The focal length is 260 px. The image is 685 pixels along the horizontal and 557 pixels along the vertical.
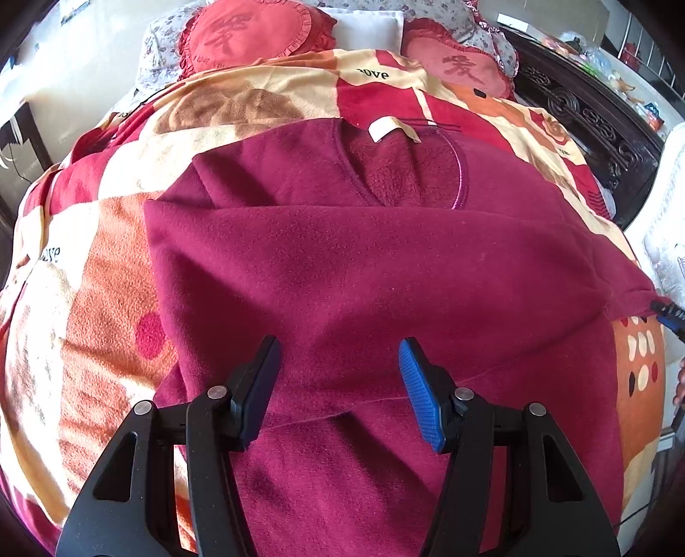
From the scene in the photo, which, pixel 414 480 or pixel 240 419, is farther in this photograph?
pixel 414 480

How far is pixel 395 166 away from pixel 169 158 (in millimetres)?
191

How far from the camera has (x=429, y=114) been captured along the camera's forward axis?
0.32 m

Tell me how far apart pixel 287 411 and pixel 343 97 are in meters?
0.37

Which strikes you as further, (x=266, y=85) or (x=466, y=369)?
(x=266, y=85)

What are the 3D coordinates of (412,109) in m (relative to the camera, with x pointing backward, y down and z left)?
(-0.317, -0.250, -0.107)

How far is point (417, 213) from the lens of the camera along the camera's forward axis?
6.34 inches

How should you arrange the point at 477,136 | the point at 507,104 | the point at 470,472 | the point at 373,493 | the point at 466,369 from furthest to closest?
the point at 507,104, the point at 477,136, the point at 466,369, the point at 373,493, the point at 470,472

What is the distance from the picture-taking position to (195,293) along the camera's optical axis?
14.0 centimetres

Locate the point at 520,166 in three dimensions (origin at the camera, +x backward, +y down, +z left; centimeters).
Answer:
(-20.0, -11.4, -18.3)

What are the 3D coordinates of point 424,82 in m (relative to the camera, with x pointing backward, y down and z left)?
(-0.332, -0.331, -0.142)

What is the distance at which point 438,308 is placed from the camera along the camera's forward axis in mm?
141

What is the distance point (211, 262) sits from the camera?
5.78 inches

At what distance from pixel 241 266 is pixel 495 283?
0.15 m

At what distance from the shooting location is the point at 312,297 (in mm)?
147

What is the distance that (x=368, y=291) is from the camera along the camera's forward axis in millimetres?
145

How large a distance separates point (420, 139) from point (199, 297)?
212mm

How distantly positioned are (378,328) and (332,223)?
6.8 centimetres

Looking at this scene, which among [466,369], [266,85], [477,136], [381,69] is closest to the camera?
[466,369]

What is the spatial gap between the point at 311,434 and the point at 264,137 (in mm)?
198

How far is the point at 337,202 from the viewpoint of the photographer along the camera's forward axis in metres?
0.18

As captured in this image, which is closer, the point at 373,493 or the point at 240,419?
the point at 240,419

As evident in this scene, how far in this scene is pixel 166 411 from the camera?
6.9 cm
